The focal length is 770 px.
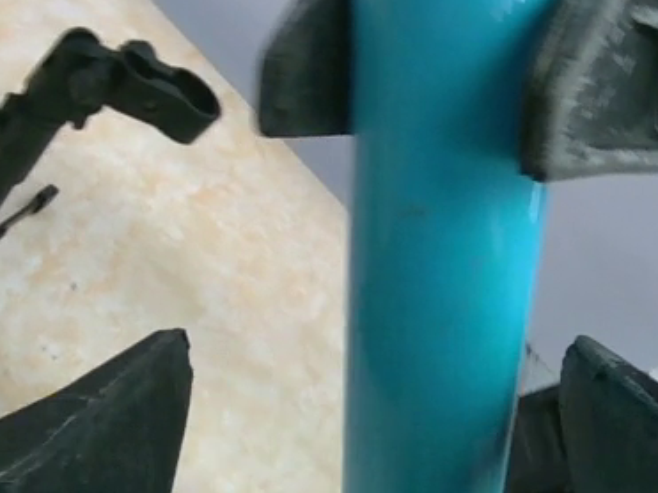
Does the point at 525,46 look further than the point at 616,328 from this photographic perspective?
No

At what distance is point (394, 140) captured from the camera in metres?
0.114

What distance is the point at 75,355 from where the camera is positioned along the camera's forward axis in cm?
44.9

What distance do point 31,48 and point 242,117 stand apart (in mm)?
197

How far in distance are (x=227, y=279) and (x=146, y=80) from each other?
0.276 m

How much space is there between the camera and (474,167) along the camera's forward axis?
11.2cm

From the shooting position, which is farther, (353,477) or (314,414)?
(314,414)

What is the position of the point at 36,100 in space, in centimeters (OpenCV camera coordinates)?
(-11.4, -5.7, 30.5)

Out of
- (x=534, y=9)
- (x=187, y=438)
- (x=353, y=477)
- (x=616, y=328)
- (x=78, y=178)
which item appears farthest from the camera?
(x=616, y=328)

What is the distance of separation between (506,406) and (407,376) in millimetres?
22

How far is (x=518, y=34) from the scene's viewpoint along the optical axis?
0.347ft

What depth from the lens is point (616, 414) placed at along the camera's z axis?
11.1cm

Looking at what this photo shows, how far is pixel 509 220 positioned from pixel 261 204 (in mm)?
546

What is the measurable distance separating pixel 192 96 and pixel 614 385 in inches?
10.81

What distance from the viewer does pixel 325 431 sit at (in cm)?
54.4

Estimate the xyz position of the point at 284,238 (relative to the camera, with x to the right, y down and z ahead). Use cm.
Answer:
(-3.7, -0.7, 65.1)

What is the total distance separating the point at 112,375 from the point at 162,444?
0.020 metres

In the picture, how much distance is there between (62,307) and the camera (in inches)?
18.26

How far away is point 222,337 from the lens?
0.534 m

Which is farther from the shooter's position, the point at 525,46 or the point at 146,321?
the point at 146,321

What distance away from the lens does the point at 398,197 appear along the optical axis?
0.117 m

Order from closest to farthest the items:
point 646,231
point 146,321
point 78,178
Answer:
point 146,321, point 78,178, point 646,231

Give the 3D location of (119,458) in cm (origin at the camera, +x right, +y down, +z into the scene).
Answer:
(-3.0, 3.0, 11.1)
